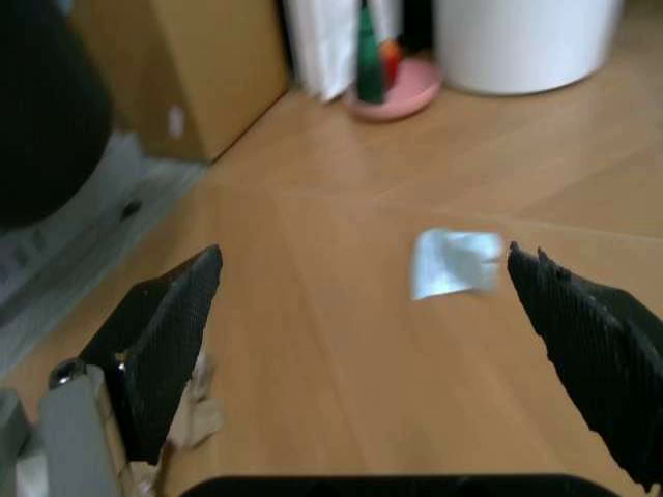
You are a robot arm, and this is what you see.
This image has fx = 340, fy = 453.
[request] Which sits further from the lens, the pale folded scrap at <455, 261> or the spot at <440, 205>?
[reply] The spot at <440, 205>.
[request] Find the distance between the spot at <383, 126> and the camera. Report lengths in mm.
[reply] Approx. 665 millimeters.
[request] If I'm looking through this camera, how far away is the spot at <640, 141>? Report lengths in mm.
[reply] Approx. 491 millimeters.
[request] What's the depth to the spot at <552, 307>? Report lengths in mm.
[reply] Approx. 99 millimeters.
[request] Estimate, in the real 3D scene, the distance from the spot at <614, 86> to the pale folded scrap at <455, 261>. Report lengths in mm.
[reply] Approx. 465 millimeters.
[request] What depth does the camera see the spot at <577, 293> at? Report lengths in mm.
[reply] Approx. 90 millimeters.
[request] In terms of distance to the camera, which is greater: the spot at <56, 357> or the spot at <614, 86>?
[reply] The spot at <614, 86>.
